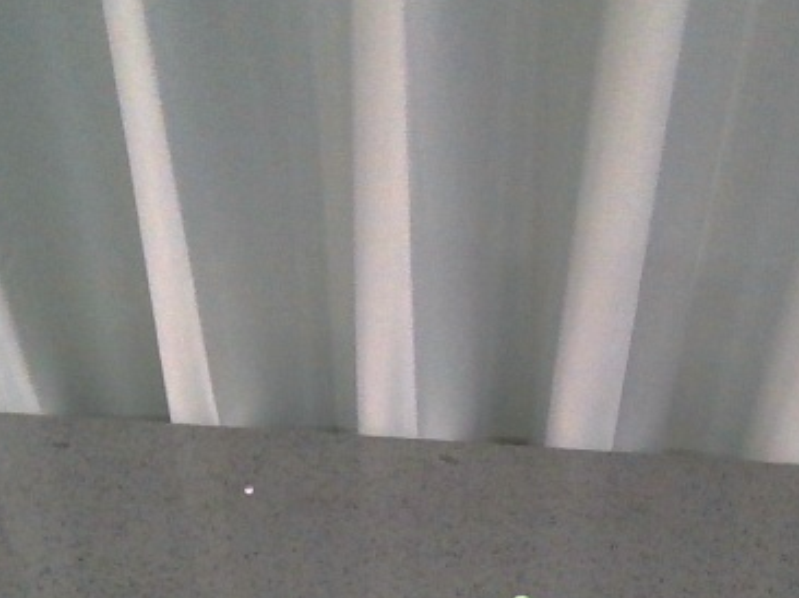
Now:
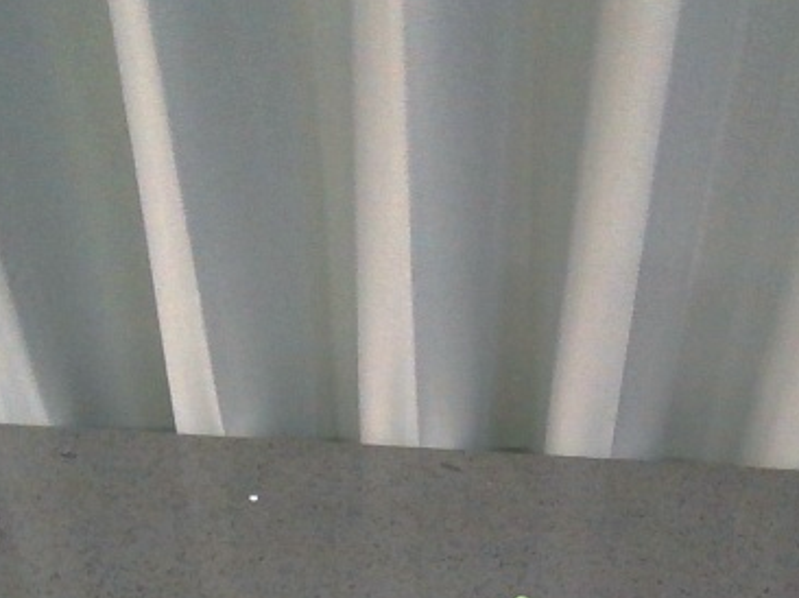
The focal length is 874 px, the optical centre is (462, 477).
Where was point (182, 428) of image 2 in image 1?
[176, 418]
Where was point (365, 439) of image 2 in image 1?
[363, 430]
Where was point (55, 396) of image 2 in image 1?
[47, 384]
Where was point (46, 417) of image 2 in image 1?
[38, 406]
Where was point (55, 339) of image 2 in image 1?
[47, 327]
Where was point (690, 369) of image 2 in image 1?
[694, 362]
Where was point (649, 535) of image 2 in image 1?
[651, 532]
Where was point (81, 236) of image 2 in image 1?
[74, 222]
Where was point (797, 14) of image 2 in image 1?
out of view
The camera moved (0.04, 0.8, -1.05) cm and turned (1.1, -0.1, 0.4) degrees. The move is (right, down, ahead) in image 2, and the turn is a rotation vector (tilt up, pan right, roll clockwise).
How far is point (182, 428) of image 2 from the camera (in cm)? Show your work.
Same point in image 1: (176, 418)
Lens distortion: small
With the camera's turn undone = (176, 418) rotated by (-1.1, 0.1, -0.4) degrees = (178, 437)
Shift in y = 437 − 428 = 9 px, too small to triangulate
Depth ≈ 68.3 cm
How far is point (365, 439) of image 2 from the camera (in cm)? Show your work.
Same point in image 1: (363, 430)
Lens distortion: small
With the camera's turn undone = (363, 430) rotated by (-1.1, 0.1, -0.4) degrees = (364, 448)
Shift in y = 448 − 439 = 9 px, too small to triangulate
Depth ≈ 69.8 cm
